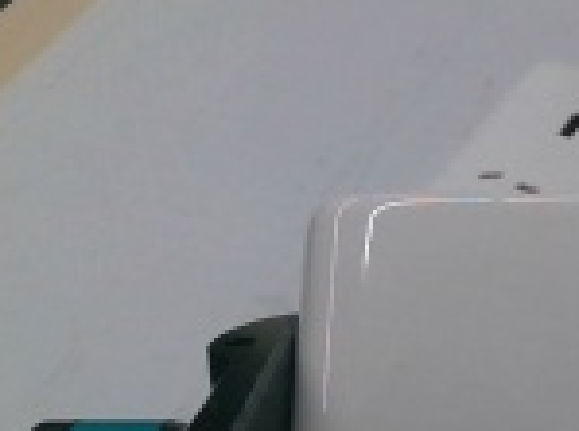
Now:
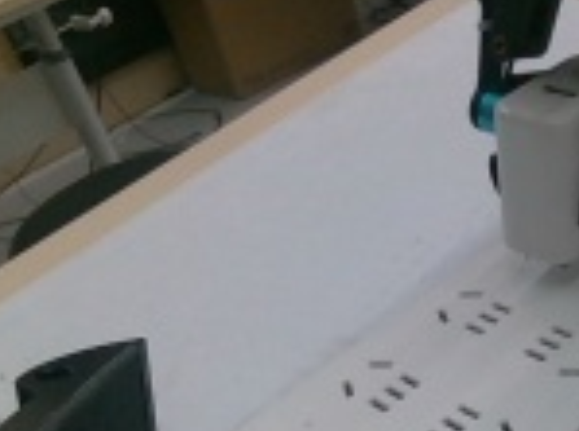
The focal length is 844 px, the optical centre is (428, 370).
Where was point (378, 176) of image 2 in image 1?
[253, 71]
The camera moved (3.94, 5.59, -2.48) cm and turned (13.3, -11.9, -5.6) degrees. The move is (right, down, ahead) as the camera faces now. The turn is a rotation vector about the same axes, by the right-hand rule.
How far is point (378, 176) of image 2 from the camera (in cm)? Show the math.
In image 1: (253, 71)
Lens distortion: small
Without the rotation = (253, 71) rotated by (-13.3, 11.9, 5.6) degrees = (454, 276)
Disparity in y = 276 - 176 = 100 px
Pixels from centre = 276 - 370 = -94 px
Depth = (focal length * move down - pixels from centre * move ahead) / disparity = (844 * 5.59 - (-94) * (-2.48)) / 100 = (4717.96 - 233.12) / 100 = 4484.84 / 100 = 44.8 cm
